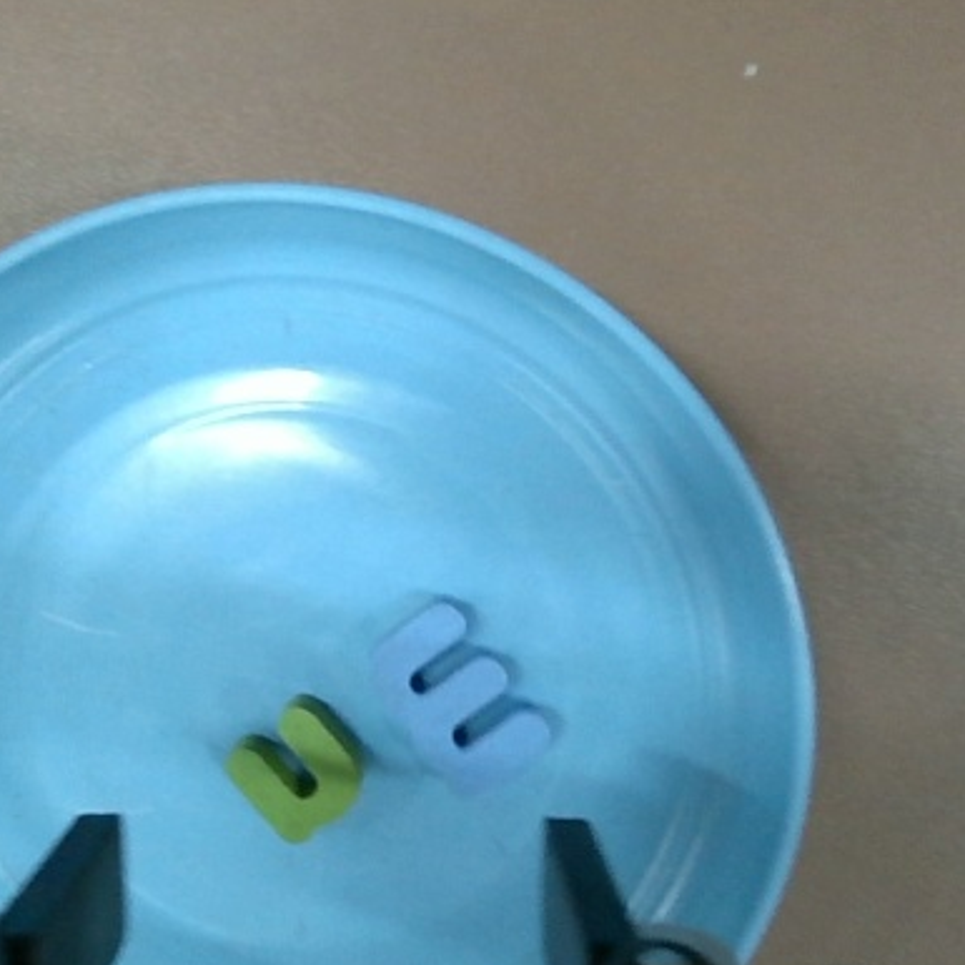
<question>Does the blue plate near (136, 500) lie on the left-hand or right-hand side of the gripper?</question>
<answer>Left</answer>
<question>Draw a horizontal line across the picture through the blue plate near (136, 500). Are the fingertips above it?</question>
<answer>No</answer>
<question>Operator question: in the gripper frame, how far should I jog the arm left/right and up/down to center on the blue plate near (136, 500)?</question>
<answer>1.6 in to the left; 2.5 in up</answer>
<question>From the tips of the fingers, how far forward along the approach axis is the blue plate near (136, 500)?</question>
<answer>Approx. 1.6 in</answer>
